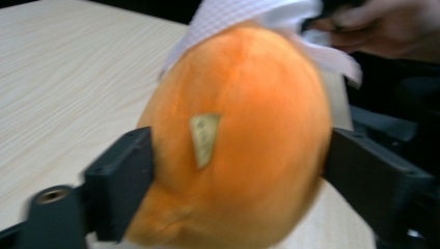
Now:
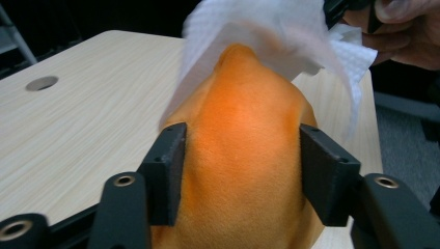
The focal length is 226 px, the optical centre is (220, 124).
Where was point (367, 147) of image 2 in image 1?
hidden
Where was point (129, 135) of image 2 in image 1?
[81, 112]
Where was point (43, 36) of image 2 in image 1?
out of view
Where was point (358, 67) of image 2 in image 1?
moved
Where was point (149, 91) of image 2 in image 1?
[110, 66]
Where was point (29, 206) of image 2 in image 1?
out of view
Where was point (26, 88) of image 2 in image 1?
out of view
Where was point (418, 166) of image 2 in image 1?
hidden
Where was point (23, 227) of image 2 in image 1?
on the gripper
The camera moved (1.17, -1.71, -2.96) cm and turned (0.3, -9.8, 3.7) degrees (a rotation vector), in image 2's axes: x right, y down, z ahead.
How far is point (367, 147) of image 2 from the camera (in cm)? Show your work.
Same point in image 1: hidden, so can't triangulate
Estimated depth ≈ 25.5 cm
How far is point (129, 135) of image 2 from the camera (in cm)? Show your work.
Same point in image 1: (81, 112)
Lens distortion: small
Without the rotation = (81, 112) rotated by (-0.3, 9.8, -3.7) degrees = (129, 121)
Parallax in y = 121 − 135 = -14 px
Pixels from centre = 121 − 124 = -3 px
Depth = (focal length × move down − pixels from centre × move ahead) / parallax = (226 × (-1.71) − (-3) × (-2.96)) / (-14) = (-386.46 − 8.88) / (-14) = -395.34 / (-14) = 28.2 cm
